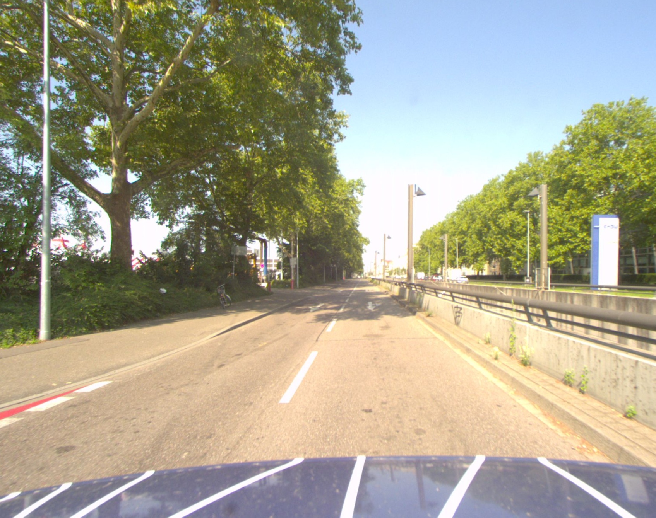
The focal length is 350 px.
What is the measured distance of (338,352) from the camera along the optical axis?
25.8 feet

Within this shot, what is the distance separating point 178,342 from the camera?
9.52 metres

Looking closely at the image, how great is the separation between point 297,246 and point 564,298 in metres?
31.6

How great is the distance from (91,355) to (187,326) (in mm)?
3833

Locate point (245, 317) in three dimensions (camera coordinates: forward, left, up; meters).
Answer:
(14.16, 3.13, -2.32)

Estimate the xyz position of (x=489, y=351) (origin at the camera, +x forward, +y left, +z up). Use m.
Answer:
(6.50, -3.18, -1.80)

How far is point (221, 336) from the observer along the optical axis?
1032 centimetres

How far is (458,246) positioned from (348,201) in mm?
39466

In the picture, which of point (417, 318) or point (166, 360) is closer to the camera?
point (166, 360)

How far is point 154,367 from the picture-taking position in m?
7.23

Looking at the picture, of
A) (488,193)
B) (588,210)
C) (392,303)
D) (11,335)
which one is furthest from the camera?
(488,193)

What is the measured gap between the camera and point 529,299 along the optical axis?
20.6 meters

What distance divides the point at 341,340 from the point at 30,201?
8809 millimetres

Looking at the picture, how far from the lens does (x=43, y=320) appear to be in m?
8.62

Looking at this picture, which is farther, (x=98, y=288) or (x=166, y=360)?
(x=98, y=288)

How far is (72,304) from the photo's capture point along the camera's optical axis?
10157mm

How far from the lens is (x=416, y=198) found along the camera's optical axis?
20342 mm

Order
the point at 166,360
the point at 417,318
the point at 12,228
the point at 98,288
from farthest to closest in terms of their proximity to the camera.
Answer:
1. the point at 417,318
2. the point at 98,288
3. the point at 12,228
4. the point at 166,360

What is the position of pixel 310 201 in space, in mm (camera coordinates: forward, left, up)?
(38265, 1539, 6000)

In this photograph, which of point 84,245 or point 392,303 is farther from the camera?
point 392,303

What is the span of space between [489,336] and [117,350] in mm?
8219

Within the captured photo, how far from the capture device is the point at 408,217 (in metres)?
20.1

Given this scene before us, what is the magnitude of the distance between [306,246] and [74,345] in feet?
132
